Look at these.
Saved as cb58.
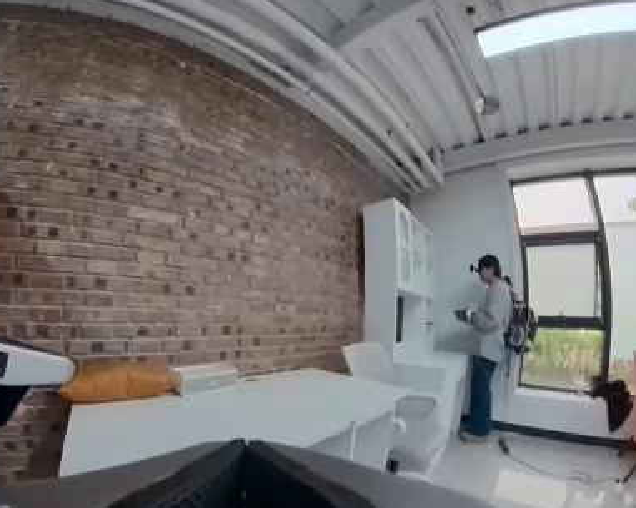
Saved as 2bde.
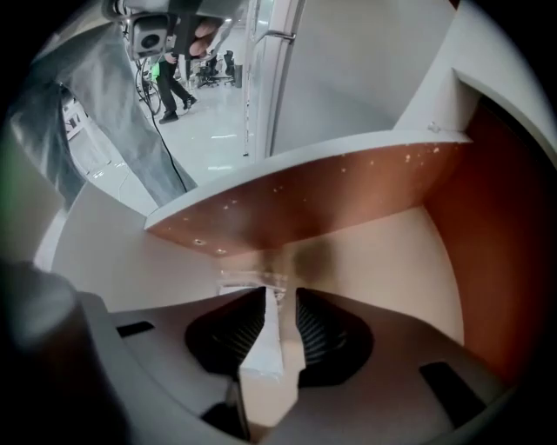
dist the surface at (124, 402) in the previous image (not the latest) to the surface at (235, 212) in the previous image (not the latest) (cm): 96.3
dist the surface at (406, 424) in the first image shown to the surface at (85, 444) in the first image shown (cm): 155.5
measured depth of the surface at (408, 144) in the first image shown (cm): 224.6
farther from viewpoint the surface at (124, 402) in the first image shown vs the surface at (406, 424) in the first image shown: surface at (406, 424) in the first image shown
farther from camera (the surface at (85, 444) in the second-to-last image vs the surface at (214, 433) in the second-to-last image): surface at (214, 433) in the second-to-last image
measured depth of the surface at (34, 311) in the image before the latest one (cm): 47.6
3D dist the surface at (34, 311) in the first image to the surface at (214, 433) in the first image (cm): 73.4
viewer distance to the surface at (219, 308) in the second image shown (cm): 6.0
